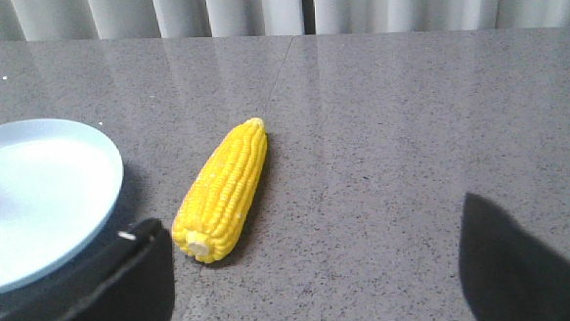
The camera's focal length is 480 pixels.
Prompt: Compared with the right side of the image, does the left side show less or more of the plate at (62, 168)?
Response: more

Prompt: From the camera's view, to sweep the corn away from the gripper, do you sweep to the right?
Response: no

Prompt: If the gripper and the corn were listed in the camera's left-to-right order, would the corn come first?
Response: yes

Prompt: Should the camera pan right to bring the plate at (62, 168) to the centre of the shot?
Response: no

